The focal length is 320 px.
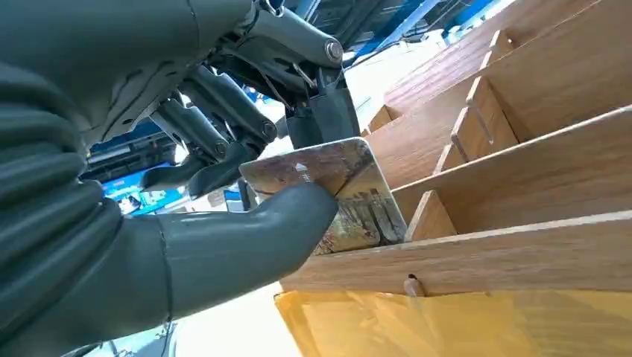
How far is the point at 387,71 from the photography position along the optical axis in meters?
0.52

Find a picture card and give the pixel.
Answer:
[350, 198]

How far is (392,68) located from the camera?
1.716 feet

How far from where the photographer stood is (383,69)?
51.7 cm
